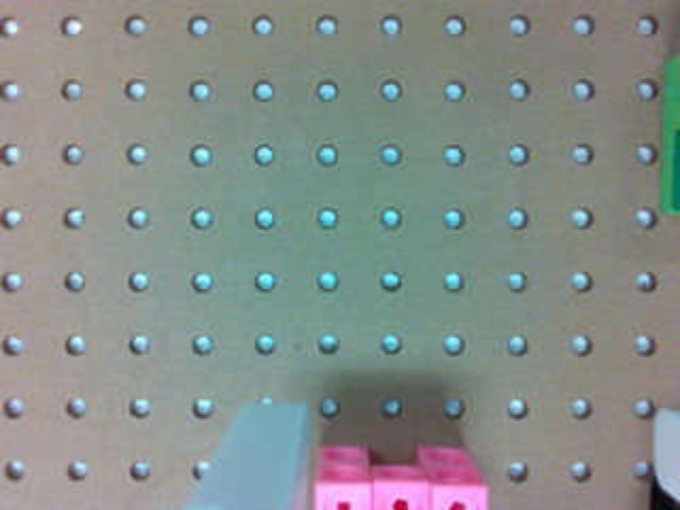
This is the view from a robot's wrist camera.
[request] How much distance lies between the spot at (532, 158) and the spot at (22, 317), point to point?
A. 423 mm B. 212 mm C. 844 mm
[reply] B
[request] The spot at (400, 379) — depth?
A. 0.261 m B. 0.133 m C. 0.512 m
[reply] A
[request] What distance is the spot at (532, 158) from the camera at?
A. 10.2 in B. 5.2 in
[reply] A
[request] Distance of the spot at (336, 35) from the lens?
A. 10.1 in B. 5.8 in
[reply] A
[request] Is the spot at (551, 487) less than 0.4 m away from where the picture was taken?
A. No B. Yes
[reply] B
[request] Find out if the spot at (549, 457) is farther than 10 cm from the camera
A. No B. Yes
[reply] B
